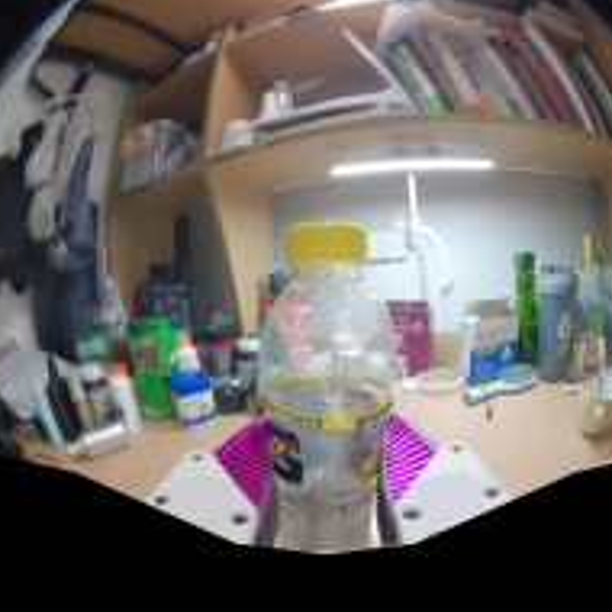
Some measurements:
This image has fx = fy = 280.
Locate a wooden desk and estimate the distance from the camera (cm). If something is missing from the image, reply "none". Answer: <513, 439>, 26.5 centimetres
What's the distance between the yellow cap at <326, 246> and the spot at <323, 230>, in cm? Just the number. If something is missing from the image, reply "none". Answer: 0.6
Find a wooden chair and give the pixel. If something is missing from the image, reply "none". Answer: none
